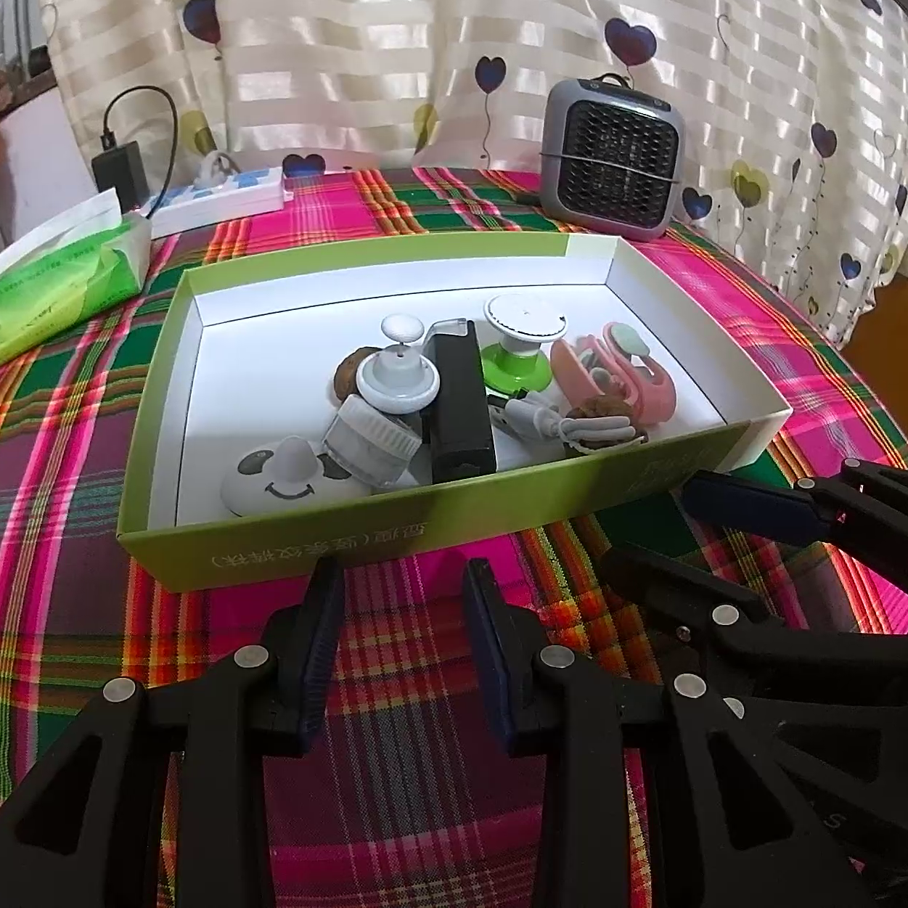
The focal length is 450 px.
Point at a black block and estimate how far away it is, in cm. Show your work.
Pixel: (461, 407)
Endpoints: (431, 405), (486, 398)
Apparent span = √((486 − 431)² + (405 − 398)²) = 55 px
Real span ≈ 1.8 cm
Depth = focal length × real span / apparent span = 450 × 1.8 / 55 = 14.7 cm
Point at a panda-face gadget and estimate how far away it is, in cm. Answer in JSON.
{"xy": [286, 476], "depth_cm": 12.2}
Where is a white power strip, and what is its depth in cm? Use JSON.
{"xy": [221, 197], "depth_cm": 31.0}
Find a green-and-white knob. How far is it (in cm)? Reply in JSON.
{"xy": [517, 342], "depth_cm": 16.0}
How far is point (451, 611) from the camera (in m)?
0.122
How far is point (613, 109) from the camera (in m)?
0.233
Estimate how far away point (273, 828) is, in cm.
8.1
